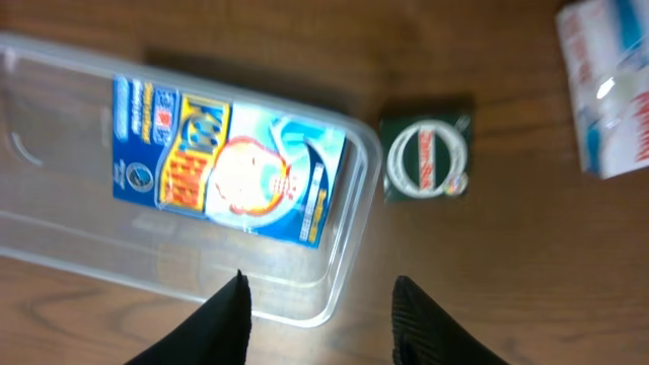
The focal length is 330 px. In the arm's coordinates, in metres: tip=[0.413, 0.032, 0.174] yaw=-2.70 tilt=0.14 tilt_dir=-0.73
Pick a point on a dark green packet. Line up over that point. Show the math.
Dark green packet: at (426, 160)
Where the gripper would land: (334, 168)
Gap right in the picture ~ 0.067 m
Gap up in the picture ~ 0.006 m
Picture right, in the arm's axes = (cos(yaw), sin(yaw)) = (cos(-2.70), sin(-2.70)) = (-0.904, -0.427)
Picture up, in the arm's axes = (-sin(yaw), cos(yaw)) = (0.427, -0.904)
Move = gap right * picture right + gap up * picture up = 0.067 * (-0.904, -0.427) + 0.006 * (0.427, -0.904) = (-0.058, -0.034) m
New position = tip + move = (0.413, 0.032) + (-0.058, -0.034) = (0.355, -0.002) m
Length of the move = sqrt((-0.058)**2 + (-0.034)**2) = 0.067 m
Already lined up (within 0.02 m)? 0.067 >= 0.02, so no
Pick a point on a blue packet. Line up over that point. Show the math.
Blue packet: at (229, 157)
Where the gripper would land: (334, 168)
Gap right in the picture ~ -0.076 m
Gap up in the picture ~ 0.007 m
Picture right, in the arm's axes = (cos(yaw), sin(yaw)) = (cos(-2.70), sin(-2.70)) = (-0.904, -0.427)
Picture up, in the arm's axes = (-sin(yaw), cos(yaw)) = (0.427, -0.904)
Move = gap right * picture right + gap up * picture up = -0.076 * (-0.904, -0.427) + 0.007 * (0.427, -0.904) = (0.072, 0.026) m
New position = tip + move = (0.413, 0.032) + (0.072, 0.026) = (0.485, 0.058) m
Length of the move = sqrt(0.072**2 + 0.026**2) = 0.077 m
Already lined up (within 0.02 m)? 0.077 >= 0.02, so no
